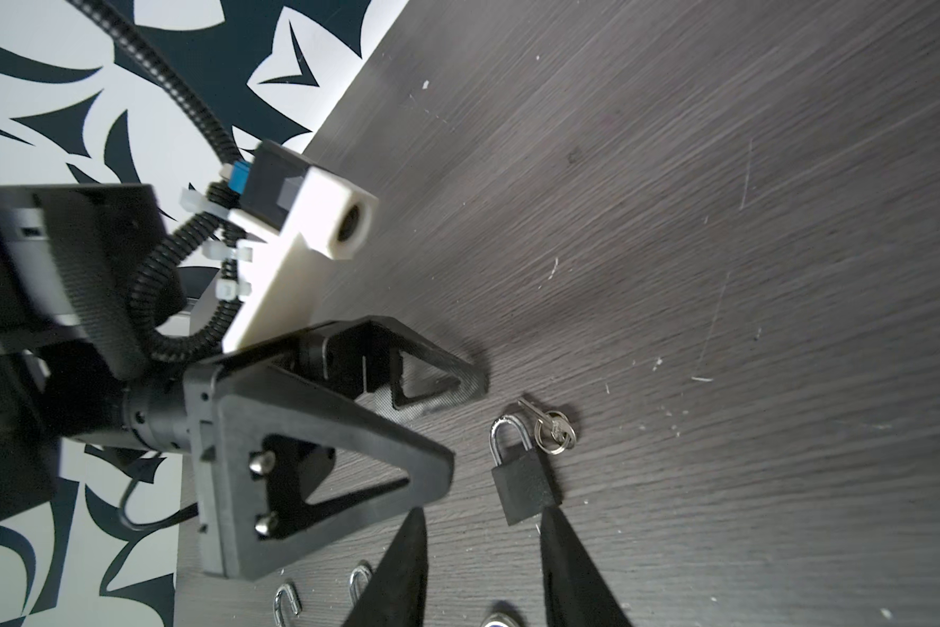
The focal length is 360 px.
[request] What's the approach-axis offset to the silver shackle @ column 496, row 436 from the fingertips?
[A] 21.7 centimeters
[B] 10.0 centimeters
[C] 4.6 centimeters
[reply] B
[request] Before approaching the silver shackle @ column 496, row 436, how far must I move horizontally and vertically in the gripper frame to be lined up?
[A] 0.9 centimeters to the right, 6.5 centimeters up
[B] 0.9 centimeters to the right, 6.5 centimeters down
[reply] B
